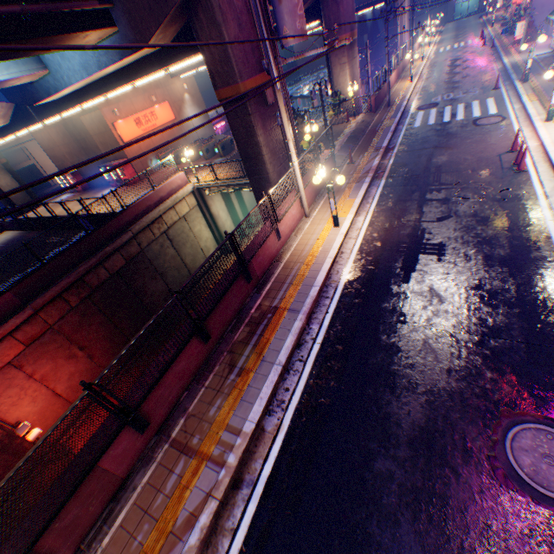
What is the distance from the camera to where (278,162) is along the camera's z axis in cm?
1256

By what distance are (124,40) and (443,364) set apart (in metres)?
14.7

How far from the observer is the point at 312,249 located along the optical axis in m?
9.84

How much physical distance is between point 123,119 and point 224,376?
83.2 ft

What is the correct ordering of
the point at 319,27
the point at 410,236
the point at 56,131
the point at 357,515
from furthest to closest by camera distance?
1. the point at 319,27
2. the point at 56,131
3. the point at 410,236
4. the point at 357,515

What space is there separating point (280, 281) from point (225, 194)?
15619mm

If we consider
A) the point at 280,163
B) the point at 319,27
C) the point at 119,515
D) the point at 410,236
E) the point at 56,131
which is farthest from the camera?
the point at 319,27

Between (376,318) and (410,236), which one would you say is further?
(410,236)

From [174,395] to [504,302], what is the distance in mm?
8010

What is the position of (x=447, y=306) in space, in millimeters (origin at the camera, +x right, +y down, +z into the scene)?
(4174, 733, 6797)

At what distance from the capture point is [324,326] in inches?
291

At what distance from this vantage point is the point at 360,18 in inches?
2048

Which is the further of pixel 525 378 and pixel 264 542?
pixel 525 378

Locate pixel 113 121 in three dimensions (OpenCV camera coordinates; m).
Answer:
(-13.36, -12.73, 22.69)

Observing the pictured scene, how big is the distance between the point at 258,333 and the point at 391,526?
4.64m

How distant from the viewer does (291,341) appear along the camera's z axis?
7070 millimetres

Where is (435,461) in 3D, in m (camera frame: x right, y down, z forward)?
(2.65, 3.08, 4.62)

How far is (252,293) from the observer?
29.1 feet

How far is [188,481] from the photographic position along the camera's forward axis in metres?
5.26

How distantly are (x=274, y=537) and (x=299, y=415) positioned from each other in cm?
192

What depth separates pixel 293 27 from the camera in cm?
737

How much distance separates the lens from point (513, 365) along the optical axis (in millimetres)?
5387

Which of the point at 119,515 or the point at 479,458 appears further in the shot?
the point at 119,515
